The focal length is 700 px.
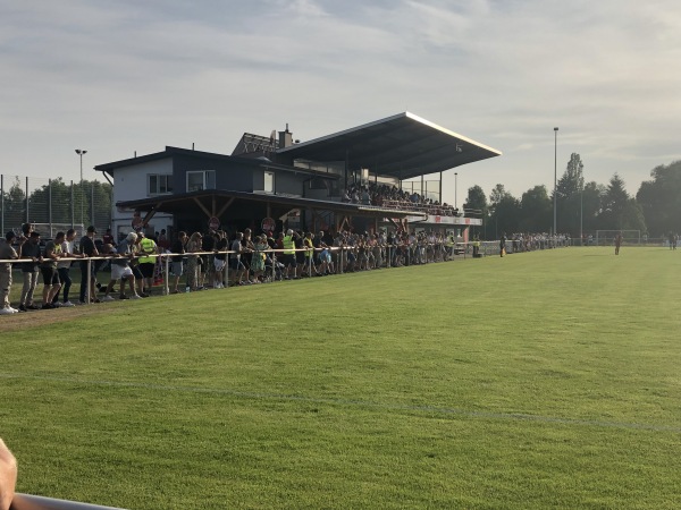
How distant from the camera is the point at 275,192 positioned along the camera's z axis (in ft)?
133

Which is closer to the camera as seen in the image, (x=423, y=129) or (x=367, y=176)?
(x=423, y=129)

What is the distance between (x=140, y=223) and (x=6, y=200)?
7.54 meters

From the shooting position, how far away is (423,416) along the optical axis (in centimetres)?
614

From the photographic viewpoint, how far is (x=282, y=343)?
1008 cm

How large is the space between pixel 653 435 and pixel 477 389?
1954 mm

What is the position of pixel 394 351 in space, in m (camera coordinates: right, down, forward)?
(0.72, 1.30, 9.44)

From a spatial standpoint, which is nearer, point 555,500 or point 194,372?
point 555,500

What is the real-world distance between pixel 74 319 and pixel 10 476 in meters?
12.1

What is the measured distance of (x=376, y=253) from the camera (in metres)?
33.3

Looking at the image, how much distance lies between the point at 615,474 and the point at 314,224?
31318 mm

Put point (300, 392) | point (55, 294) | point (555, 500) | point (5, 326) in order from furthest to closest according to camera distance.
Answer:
point (55, 294)
point (5, 326)
point (300, 392)
point (555, 500)

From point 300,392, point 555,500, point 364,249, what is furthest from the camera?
point 364,249

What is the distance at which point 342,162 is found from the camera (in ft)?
162

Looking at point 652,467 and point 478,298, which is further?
point 478,298

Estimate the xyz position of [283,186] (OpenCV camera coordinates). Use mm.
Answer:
(-3403, -4077, 41750)

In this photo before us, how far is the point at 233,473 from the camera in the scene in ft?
15.5

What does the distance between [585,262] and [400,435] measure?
119ft

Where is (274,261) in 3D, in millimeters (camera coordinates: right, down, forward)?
(-2265, 213, 23984)

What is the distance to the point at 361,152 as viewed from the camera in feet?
159

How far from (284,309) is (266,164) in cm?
2492

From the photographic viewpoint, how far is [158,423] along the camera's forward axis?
5922 millimetres

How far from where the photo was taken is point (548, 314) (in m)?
13.8
